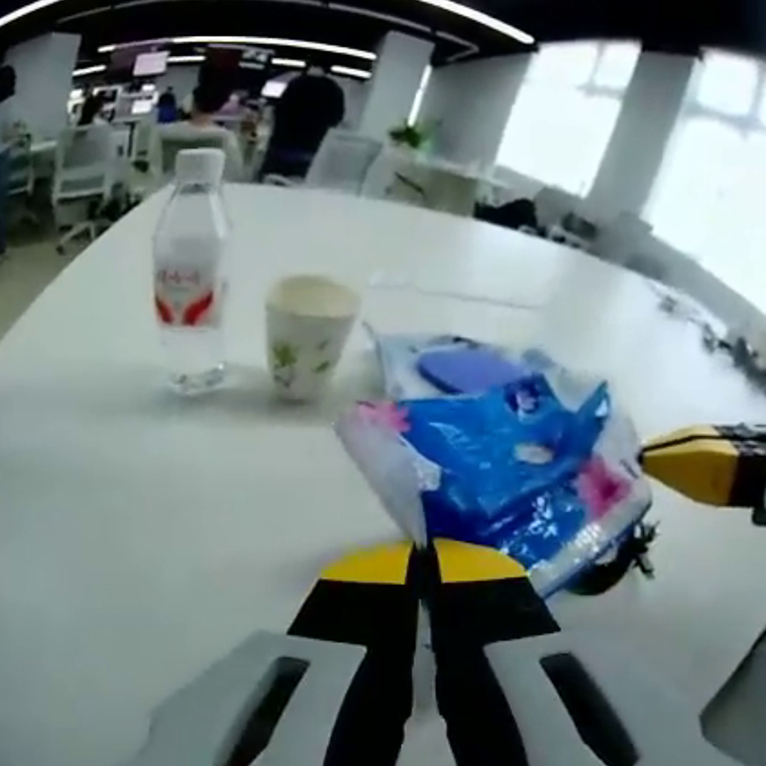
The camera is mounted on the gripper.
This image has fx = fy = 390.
Find a paper cup. Give the pixel, then the depth in m.
(307,333), 0.254 m

Locate a white table with one point.
(100,476)

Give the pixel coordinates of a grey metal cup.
I can't find the grey metal cup in this picture.

